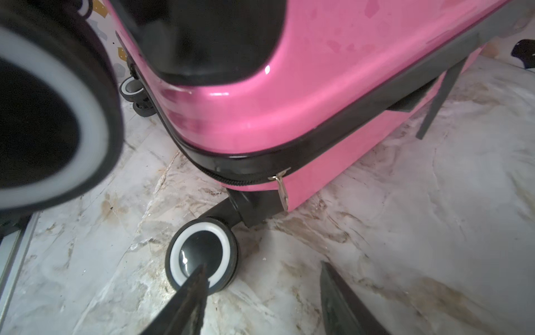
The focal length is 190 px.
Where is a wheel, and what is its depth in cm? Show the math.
Pixel: (203, 242)
Edges: (167, 250), (238, 260)
Apparent span = √((238 - 167)² + (260 - 250)²) = 72 px
True span ≈ 5.6 cm
Depth = focal length · true span / apparent span = 190 · 5.6 / 72 = 14.8 cm
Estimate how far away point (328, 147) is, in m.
0.107
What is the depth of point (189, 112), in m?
0.079
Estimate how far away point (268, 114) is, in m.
0.080
